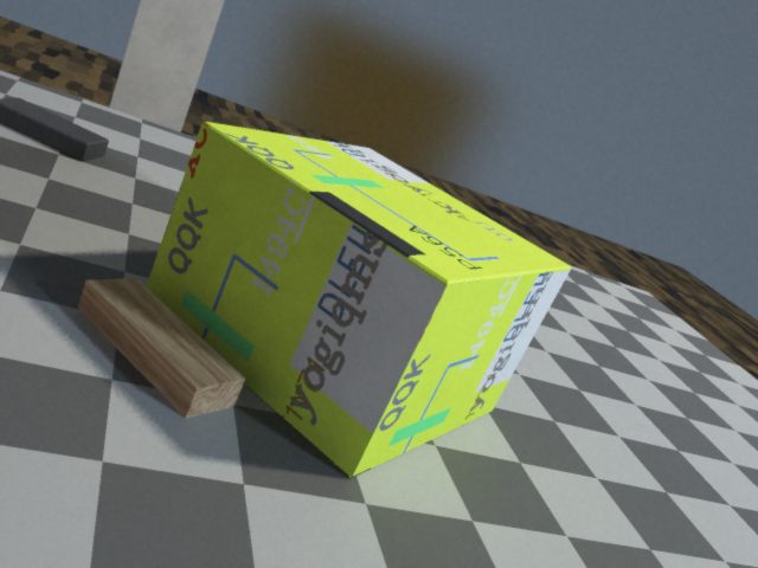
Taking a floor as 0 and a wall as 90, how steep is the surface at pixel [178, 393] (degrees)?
90
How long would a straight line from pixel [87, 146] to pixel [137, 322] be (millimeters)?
181
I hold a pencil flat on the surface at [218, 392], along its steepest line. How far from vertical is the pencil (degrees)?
0
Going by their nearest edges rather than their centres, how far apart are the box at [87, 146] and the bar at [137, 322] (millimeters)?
148
